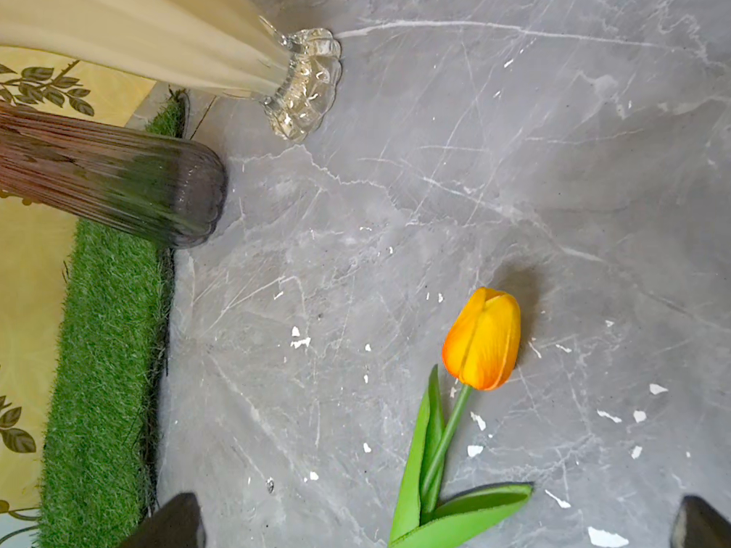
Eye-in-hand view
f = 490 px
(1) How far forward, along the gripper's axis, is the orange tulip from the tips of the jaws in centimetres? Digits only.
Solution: 12
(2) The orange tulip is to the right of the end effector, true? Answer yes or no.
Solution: yes
